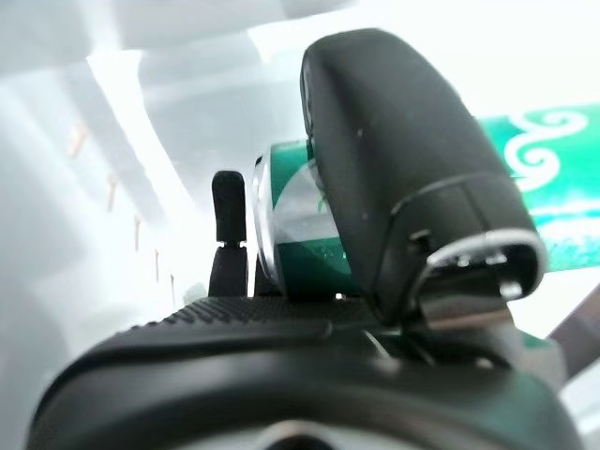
**From the camera's point of view, which is nearer: pixel 457,279 or pixel 299,292?**
pixel 457,279

**Pixel 299,292 and pixel 457,279: distance, in m? Digits only.**
0.053

